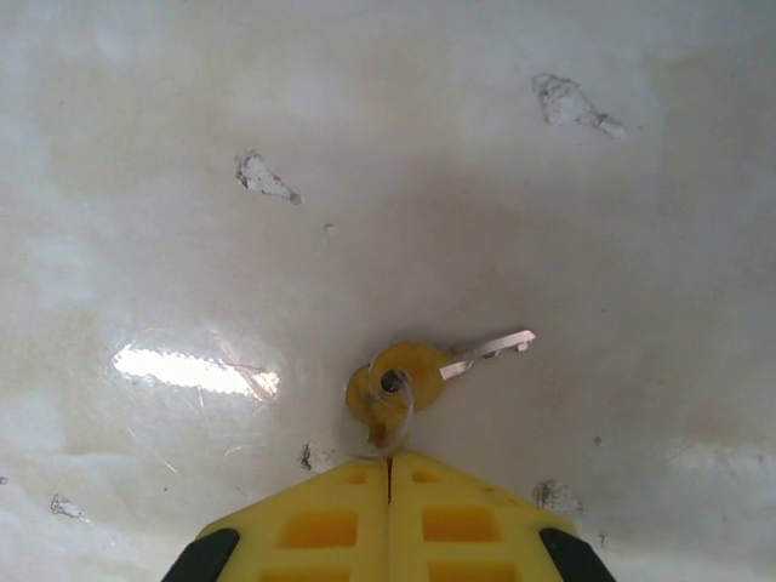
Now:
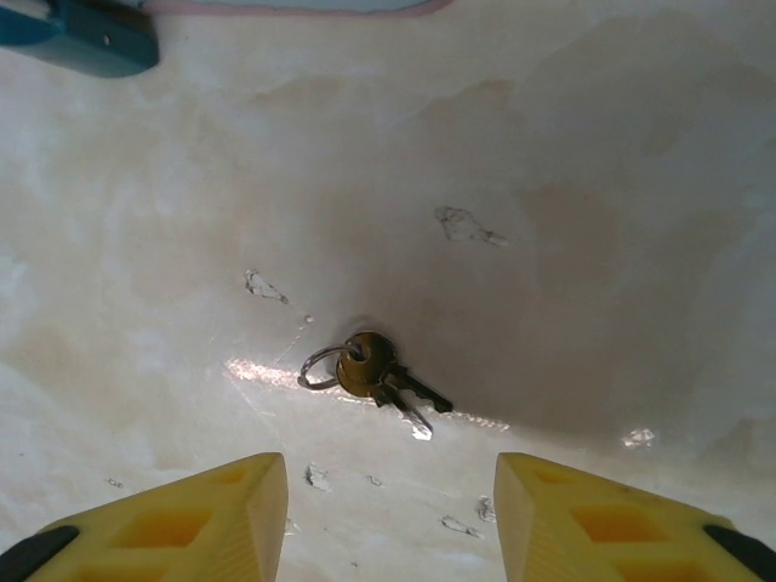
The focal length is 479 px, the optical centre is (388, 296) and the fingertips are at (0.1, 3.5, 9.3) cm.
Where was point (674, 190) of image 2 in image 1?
out of view
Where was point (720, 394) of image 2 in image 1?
out of view
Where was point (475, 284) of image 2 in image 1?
[577, 187]
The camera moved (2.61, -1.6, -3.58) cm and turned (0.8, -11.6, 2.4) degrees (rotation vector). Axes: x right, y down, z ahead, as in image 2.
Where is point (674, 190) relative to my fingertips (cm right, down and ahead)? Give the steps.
Same point in image 1: out of view, so can't triangulate
Depth ~ 9.4 cm
Right of the camera = (x - centre x) * depth / focal length = (674 - 388) * 9.4 / 479 = 5.6 cm
Down from the camera = (y - centre y) * depth / focal length = (190 - 296) * 9.4 / 479 = -2.1 cm
From the fingertips = (right, down, depth) - fingertips = (5.6, -2.1, 9.4) - (0.1, 3.5, 9.3) = (5.5, -5.6, 0.1) cm
If I closed now, would that point be between the fingertips? no
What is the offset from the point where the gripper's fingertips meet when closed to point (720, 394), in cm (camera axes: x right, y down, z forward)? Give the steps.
Same point in image 1: out of view, so can't triangulate
Depth ~ 10.1 cm
Right of the camera = (x - centre x) * depth / focal length = (720 - 388) * 10.1 / 479 = 7.0 cm
Down from the camera = (y - centre y) * depth / focal length = (394 - 296) * 10.1 / 479 = 2.1 cm
From the fingertips = (right, down, depth) - fingertips = (7.0, 2.1, 10.1) - (0.1, 3.5, 9.3) = (6.9, -1.4, 0.8) cm
If I closed now, would that point be between the fingertips? no
